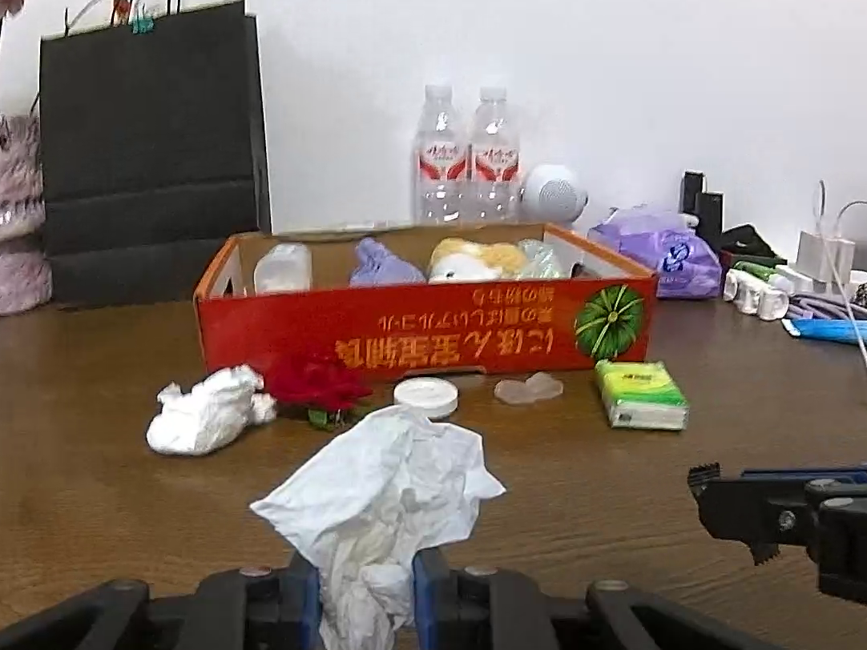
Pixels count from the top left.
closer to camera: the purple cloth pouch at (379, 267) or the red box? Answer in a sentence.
Between the purple cloth pouch at (379, 267) and the red box, the one closer to the camera is the red box.

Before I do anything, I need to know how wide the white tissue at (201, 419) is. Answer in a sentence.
From the image, the width of the white tissue at (201, 419) is estimated at 3.8 centimetres.

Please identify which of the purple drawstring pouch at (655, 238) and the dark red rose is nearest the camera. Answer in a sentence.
Of the purple drawstring pouch at (655, 238) and the dark red rose, the camera is closer to the dark red rose.

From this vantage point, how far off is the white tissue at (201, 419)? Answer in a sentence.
The white tissue at (201, 419) is at a depth of 31.7 centimetres.

